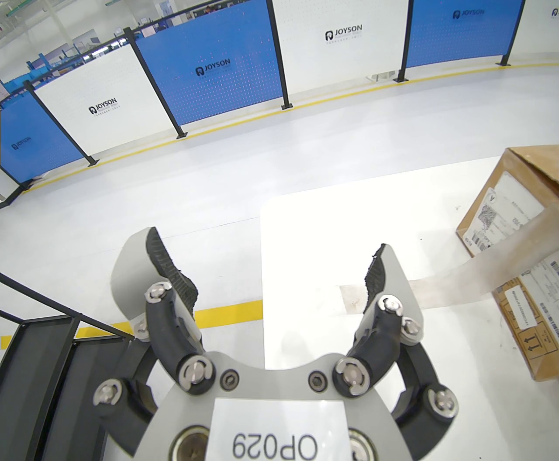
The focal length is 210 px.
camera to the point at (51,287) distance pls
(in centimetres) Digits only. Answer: 143.4
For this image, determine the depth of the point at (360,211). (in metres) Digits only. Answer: 0.440
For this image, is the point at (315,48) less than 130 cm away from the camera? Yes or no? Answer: No.
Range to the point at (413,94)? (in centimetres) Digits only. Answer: 219.0
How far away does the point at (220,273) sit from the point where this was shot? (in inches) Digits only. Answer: 47.9
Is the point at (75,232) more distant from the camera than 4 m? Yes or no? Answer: No.
